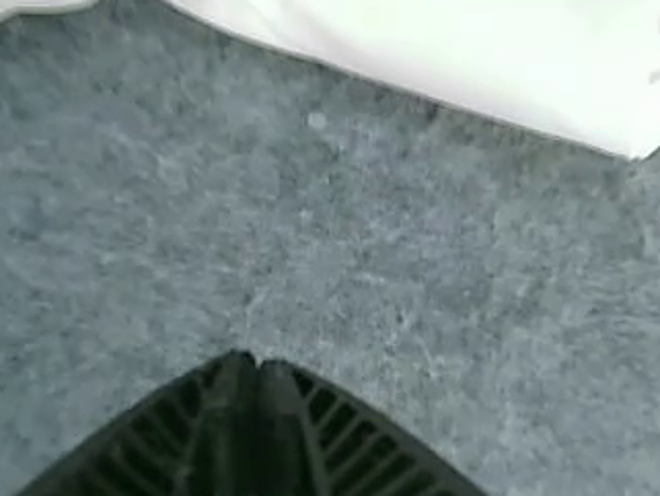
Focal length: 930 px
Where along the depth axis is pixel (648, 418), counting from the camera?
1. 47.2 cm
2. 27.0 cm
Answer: 2
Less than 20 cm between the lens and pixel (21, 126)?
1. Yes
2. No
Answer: 2
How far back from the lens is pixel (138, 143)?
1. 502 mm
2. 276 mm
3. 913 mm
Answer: 2
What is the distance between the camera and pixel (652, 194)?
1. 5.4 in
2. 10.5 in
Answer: 2
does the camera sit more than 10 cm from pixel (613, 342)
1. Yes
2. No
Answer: 1
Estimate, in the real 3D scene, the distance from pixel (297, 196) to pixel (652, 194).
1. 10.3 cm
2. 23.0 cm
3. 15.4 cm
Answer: 1
